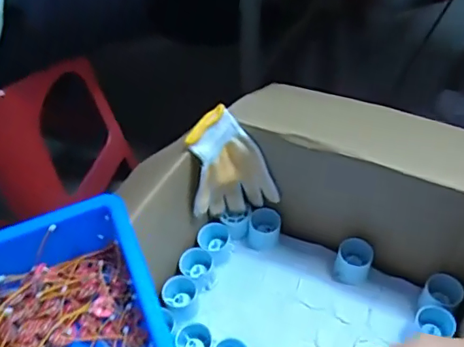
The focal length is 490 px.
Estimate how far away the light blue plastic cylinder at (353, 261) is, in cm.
77.5
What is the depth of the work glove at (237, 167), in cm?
73.8
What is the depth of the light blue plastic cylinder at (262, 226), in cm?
82.0
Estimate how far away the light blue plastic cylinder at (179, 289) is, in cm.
74.7
